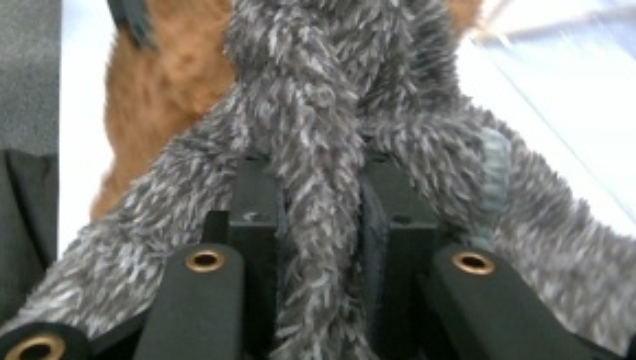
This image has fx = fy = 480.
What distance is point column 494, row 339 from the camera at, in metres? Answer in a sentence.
That's 0.058 metres.

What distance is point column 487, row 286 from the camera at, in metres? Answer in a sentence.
That's 0.067 metres.

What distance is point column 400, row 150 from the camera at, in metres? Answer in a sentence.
That's 0.101 metres.

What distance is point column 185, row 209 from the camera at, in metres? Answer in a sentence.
That's 0.091 metres.

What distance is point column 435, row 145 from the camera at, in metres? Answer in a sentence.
That's 0.100 metres.

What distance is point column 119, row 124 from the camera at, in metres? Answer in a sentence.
That's 0.181 metres.

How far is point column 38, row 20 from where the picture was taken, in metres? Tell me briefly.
Approximately 1.391 metres.

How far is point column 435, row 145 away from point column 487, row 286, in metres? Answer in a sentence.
The distance is about 0.039 metres.

